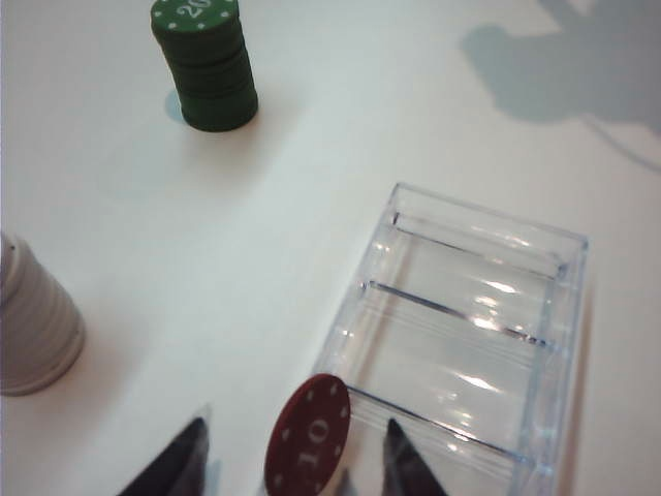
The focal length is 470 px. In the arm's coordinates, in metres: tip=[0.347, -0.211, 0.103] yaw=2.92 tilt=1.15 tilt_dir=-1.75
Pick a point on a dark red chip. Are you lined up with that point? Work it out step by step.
Dark red chip: at (308, 438)
Where the gripper would land if it went straight down: (324, 489)
Gap right in the picture ~ -0.003 m
Gap up in the picture ~ 0.011 m
Picture right, in the arm's axes = (cos(yaw), sin(yaw)) = (cos(2.92), sin(2.92)) = (-0.976, 0.220)
Picture up, in the arm's axes = (-sin(yaw), cos(yaw)) = (-0.220, -0.976)
Move = gap right * picture right + gap up * picture up = -0.003 * (-0.976, 0.220) + 0.011 * (-0.220, -0.976) = (0.001, -0.011) m
New position = tip + move = (0.347, -0.211) + (0.001, -0.011) = (0.348, -0.222) m
Distance to move = sqrt(0.001**2 + (-0.011)**2) = 0.011 m
Lined up (within 0.02 m)? 0.011 < 0.02, so yes
